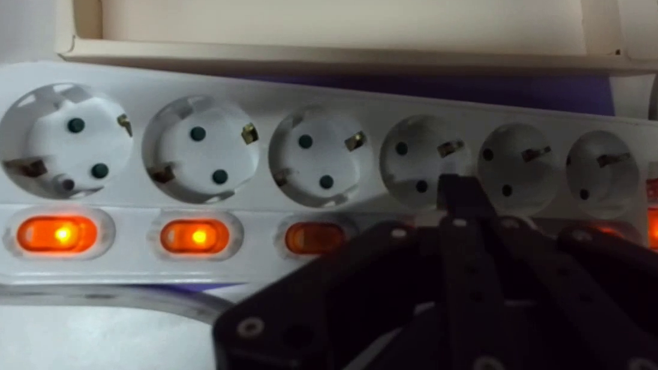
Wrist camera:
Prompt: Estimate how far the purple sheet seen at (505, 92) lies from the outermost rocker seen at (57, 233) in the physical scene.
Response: 0.20 m

